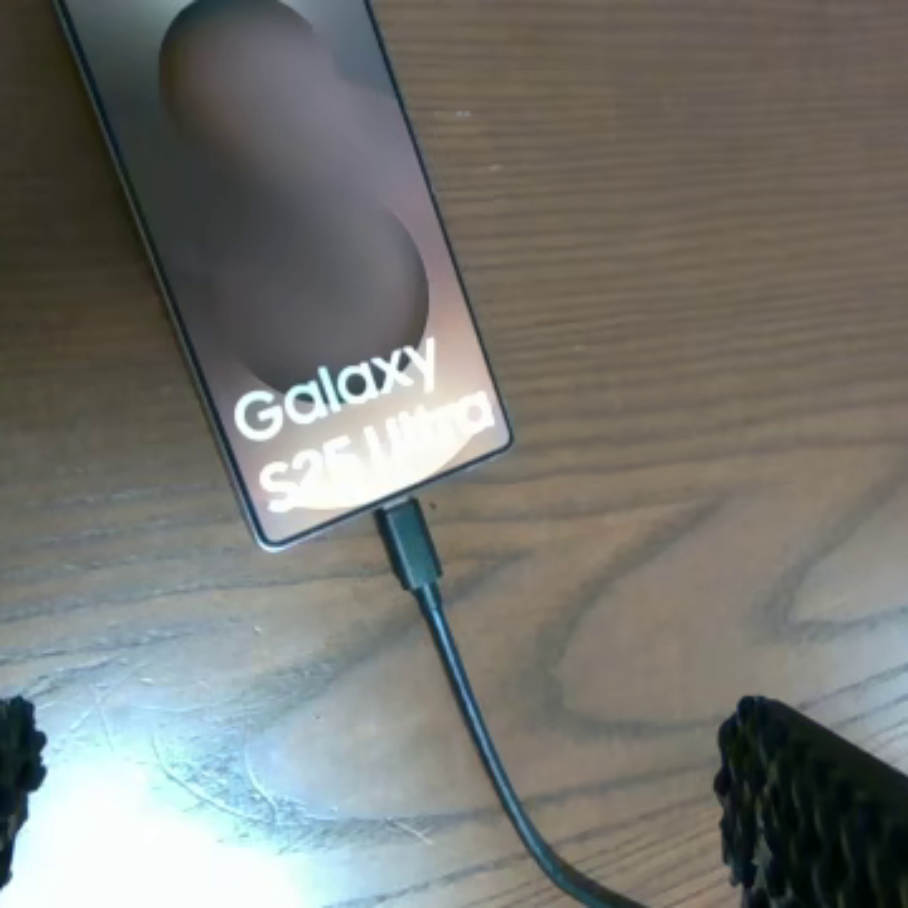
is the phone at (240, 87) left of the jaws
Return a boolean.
true

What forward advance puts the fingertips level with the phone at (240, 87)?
151 millimetres

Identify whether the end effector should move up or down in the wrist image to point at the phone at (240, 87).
up

